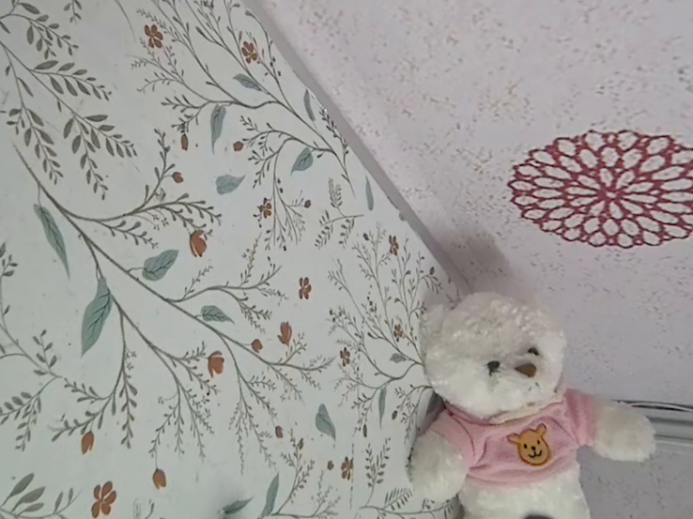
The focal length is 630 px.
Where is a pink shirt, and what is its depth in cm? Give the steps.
Location: (515, 451)
Endpoints: (458, 450), (593, 431)
Apparent size = √((593 − 458)² + (450 − 431)²) = 136 px
Actual size ≈ 13.2 cm
Distance = focal length × actual size / apparent size = 630 × 13.2 / 136 = 61.1 cm
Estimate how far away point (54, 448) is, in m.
0.327
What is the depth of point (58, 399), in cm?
33.1
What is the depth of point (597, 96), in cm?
49.4
